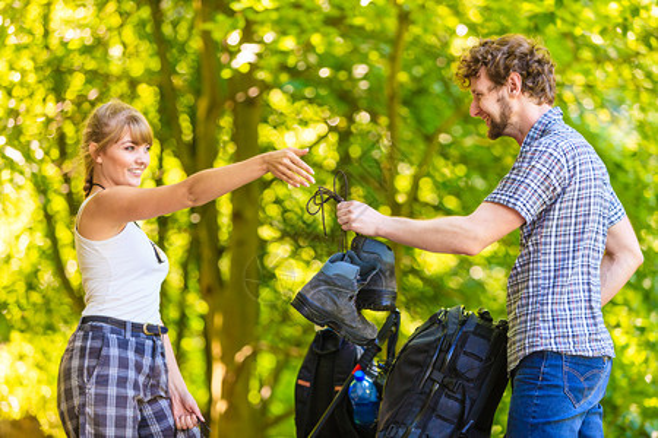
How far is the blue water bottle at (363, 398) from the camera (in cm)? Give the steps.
Endpoints: (358, 369), (370, 427)
True size ≈ 21.3 cm
Size in pixels = √((370 - 358)² + (427 - 369)²) = 59 px
Focal length ≈ 1670 px
Distance from the camera = focal length · true size / size in pixels = 1670 · 21.3 / 59 = 602.9 cm
